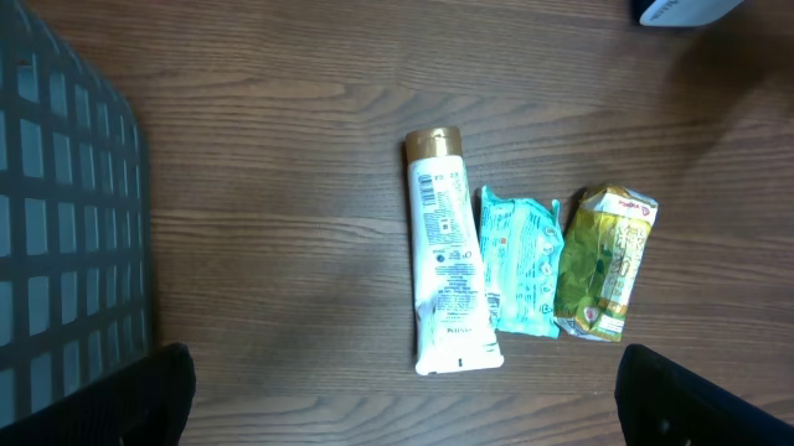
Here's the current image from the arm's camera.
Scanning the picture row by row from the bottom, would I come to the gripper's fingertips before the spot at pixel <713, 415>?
No.
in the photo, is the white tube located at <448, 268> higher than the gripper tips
Yes.
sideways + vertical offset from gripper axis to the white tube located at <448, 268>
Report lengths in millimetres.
Right by 43 mm, then down by 111 mm.
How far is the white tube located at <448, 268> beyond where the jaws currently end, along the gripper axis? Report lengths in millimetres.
219 mm.
